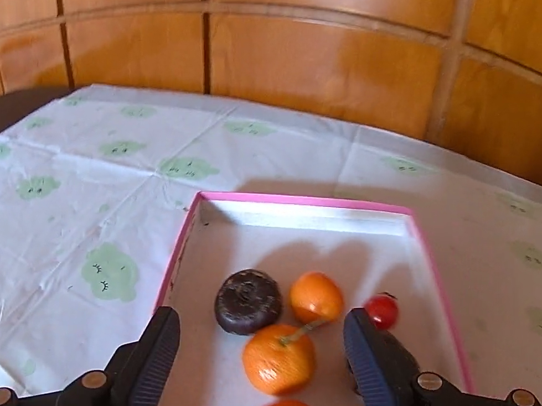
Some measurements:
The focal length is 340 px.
To grasp the smaller orange, the gripper must open about 1.3 inches.
The depth at the dark round fruit is 8.1 inches.
The smaller orange lies at roughly 7.9 inches from the camera.
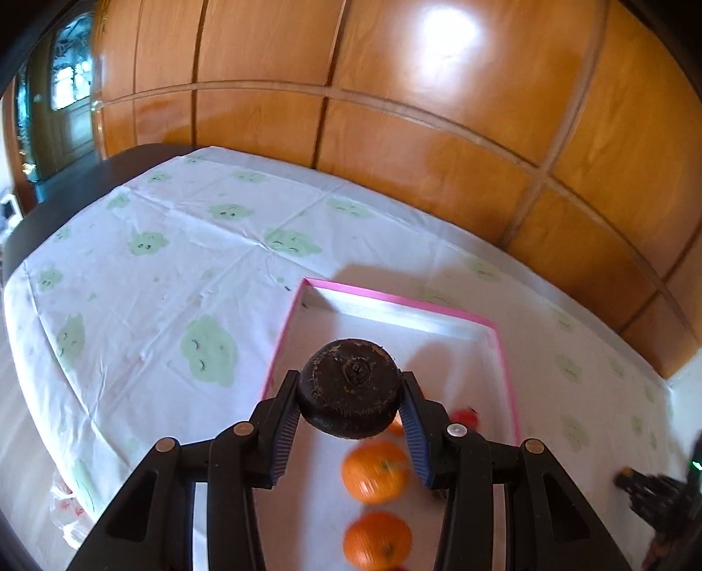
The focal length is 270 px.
To grasp the dark brown round fruit, the gripper must open about 1.6 inches.
The depth at the dark brown round fruit is 3.8 inches.
The pink-rimmed white box lies at roughly 8.9 inches from the camera.
